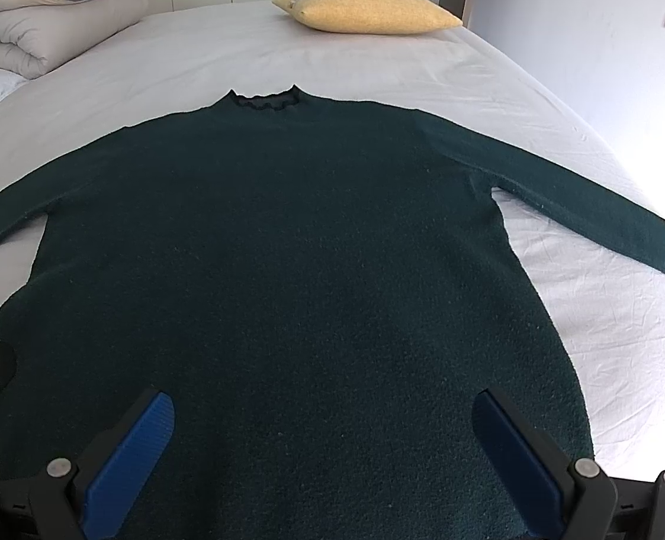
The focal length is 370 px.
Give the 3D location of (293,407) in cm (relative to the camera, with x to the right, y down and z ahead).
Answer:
(-2.2, 7.8, 19.6)

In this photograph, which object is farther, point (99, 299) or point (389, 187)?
point (389, 187)

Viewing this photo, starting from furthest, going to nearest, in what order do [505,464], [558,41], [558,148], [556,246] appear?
[558,41], [558,148], [556,246], [505,464]

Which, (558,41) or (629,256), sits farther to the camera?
(558,41)

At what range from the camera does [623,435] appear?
0.187m

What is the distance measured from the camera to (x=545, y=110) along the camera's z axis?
0.530 metres

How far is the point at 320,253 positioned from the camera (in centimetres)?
27.1

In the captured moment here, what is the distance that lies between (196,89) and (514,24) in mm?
2425

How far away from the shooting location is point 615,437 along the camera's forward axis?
0.611 feet

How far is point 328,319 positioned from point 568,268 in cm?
22.6

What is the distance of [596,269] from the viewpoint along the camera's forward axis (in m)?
0.288

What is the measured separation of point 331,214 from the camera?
0.978 ft

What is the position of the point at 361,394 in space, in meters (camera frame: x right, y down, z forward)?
(0.017, 0.073, 0.204)

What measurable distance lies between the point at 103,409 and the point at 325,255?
0.618 ft

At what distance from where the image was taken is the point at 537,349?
8.97 inches

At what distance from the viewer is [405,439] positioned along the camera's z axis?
0.188 meters

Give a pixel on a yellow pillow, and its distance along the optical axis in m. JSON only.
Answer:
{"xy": [369, 8], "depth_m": 0.675}

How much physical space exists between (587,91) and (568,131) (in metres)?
1.610
